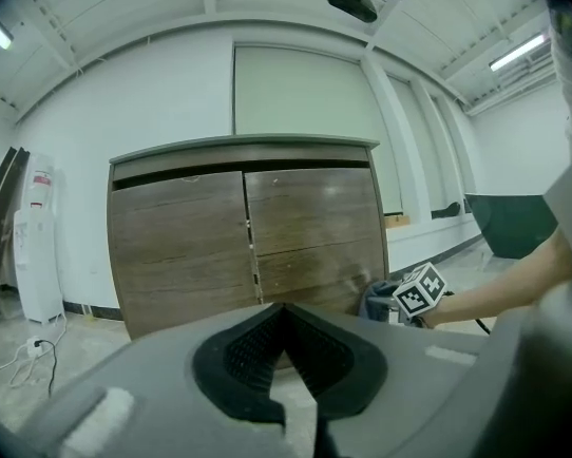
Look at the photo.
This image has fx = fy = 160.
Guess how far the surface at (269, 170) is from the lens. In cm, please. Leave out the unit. 37.7
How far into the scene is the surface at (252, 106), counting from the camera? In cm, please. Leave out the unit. 110.0
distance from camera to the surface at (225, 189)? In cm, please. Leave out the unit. 35.0
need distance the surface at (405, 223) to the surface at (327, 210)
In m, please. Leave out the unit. 1.219
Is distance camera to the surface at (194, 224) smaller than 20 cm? no
